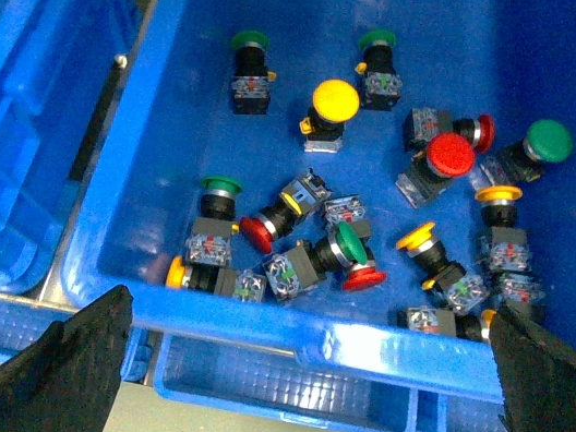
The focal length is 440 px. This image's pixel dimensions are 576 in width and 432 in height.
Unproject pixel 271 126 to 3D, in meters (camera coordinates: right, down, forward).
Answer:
(-0.017, -0.087, 0.423)

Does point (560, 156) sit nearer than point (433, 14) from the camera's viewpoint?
Yes

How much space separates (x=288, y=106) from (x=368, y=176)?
10.6 centimetres

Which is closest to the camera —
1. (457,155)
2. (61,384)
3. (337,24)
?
(61,384)

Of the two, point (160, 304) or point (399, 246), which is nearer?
point (160, 304)

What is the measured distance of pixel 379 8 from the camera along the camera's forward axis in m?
0.497

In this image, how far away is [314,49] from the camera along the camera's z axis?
1.528 feet

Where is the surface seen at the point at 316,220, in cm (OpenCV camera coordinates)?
(2.5, 0.4, 38.9)

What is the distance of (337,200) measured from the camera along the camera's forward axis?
37.7cm

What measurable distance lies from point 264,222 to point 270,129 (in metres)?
0.110

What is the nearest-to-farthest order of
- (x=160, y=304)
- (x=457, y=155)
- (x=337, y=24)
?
(x=160, y=304), (x=457, y=155), (x=337, y=24)

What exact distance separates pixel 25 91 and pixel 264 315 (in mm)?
190

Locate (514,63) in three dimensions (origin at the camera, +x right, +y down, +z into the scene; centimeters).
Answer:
(23.9, -16.1, 46.6)

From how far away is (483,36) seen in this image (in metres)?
0.497

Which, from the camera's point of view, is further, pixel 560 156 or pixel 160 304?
pixel 560 156

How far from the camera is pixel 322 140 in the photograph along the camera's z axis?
39.8cm

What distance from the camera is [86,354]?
0.079 metres

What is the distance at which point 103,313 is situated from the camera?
0.088 m

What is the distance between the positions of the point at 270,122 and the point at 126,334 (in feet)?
1.157

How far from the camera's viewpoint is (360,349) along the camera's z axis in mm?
199

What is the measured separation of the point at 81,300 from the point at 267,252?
0.632ft

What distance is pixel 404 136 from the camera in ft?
1.427

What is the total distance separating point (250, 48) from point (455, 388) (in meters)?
0.351
